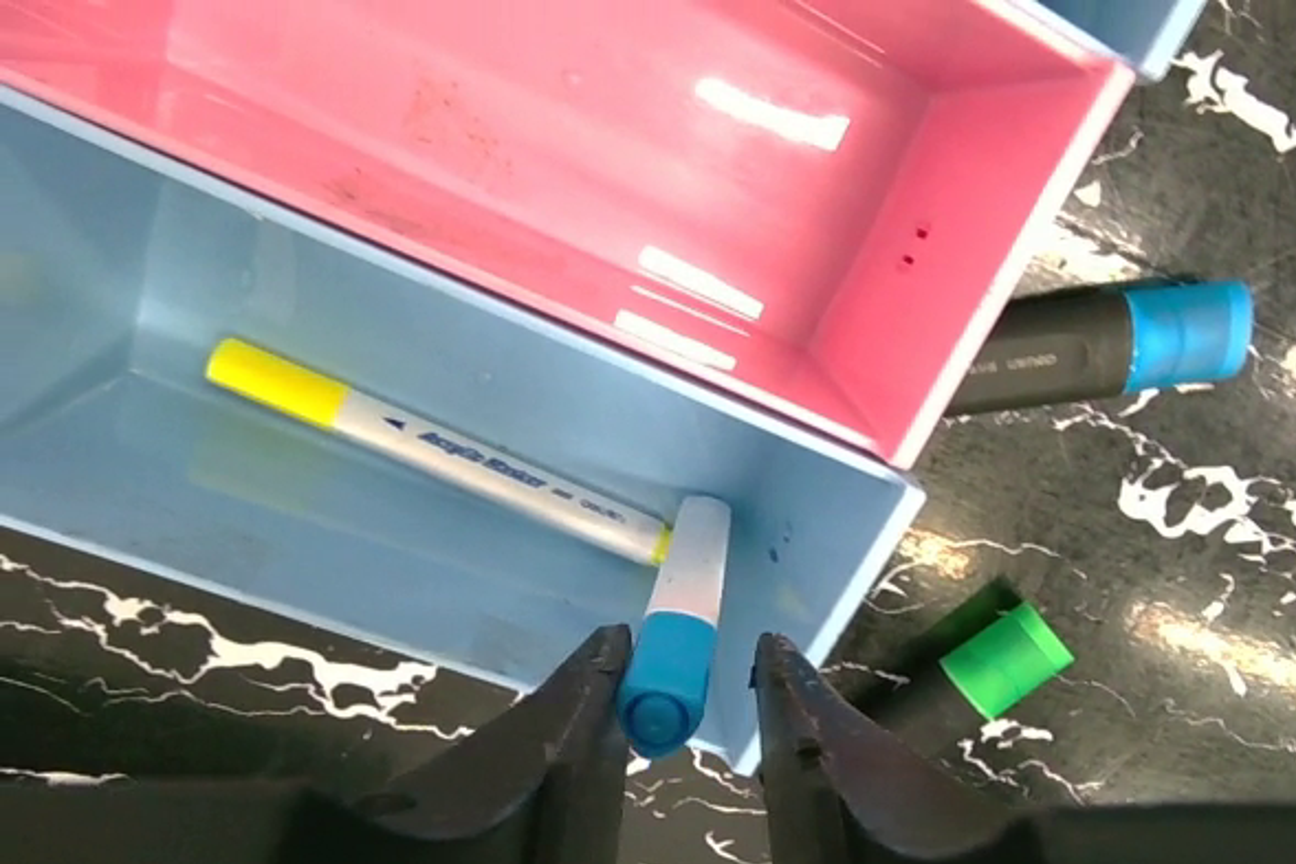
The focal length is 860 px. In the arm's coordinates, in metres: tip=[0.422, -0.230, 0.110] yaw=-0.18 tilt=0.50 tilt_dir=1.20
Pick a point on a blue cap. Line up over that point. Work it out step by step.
Blue cap: at (1191, 328)
Where the gripper would land: (687, 597)
Offset right in the picture ≈ 0.133 m
Offset up in the picture ≈ 0.045 m
Picture right, in the arm's axes = (cos(yaw), sin(yaw)) = (cos(-0.18), sin(-0.18)) = (0.984, -0.179)
Picture up, in the arm's axes = (-sin(yaw), cos(yaw)) = (0.179, 0.984)
Move = offset right * picture right + offset up * picture up = 0.133 * (0.984, -0.179) + 0.045 * (0.179, 0.984) = (0.139, 0.020) m
Goal = tip + move = (0.422, -0.230) + (0.139, 0.020) = (0.561, -0.210) m
Length of the move = sqrt(0.139^2 + 0.020^2) = 0.140 m
Lined up before moving (within 0.02 m)? 0.140 >= 0.02, so no
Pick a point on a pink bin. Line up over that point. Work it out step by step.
Pink bin: at (775, 196)
Where the gripper would land: (687, 597)
Offset right in the picture ≈ 0.026 m
Offset up in the picture ≈ 0.074 m
Picture right, in the arm's axes = (cos(yaw), sin(yaw)) = (cos(-0.18), sin(-0.18)) = (0.984, -0.179)
Picture up, in the arm's axes = (-sin(yaw), cos(yaw)) = (0.179, 0.984)
Move = offset right * picture right + offset up * picture up = 0.026 * (0.984, -0.179) + 0.074 * (0.179, 0.984) = (0.039, 0.068) m
Goal = tip + move = (0.422, -0.230) + (0.039, 0.068) = (0.461, -0.162) m
Length of the move = sqrt(0.039^2 + 0.068^2) = 0.078 m
Lined up before moving (within 0.02 m)? 0.078 >= 0.02, so no
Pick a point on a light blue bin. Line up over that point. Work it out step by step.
Light blue bin: at (139, 258)
Where the gripper would land: (687, 597)
Offset right in the picture ≈ -0.121 m
Offset up in the picture ≈ 0.059 m
Picture right, in the arm's axes = (cos(yaw), sin(yaw)) = (cos(-0.18), sin(-0.18)) = (0.984, -0.179)
Picture up, in the arm's axes = (-sin(yaw), cos(yaw)) = (0.179, 0.984)
Move = offset right * picture right + offset up * picture up = -0.121 * (0.984, -0.179) + 0.059 * (0.179, 0.984) = (-0.109, 0.080) m
Goal = tip + move = (0.422, -0.230) + (-0.109, 0.080) = (0.313, -0.150) m
Length of the move = sqrt((-0.109)^2 + 0.080^2) = 0.135 m
Lined up before moving (within 0.02 m)? 0.135 >= 0.02, so no
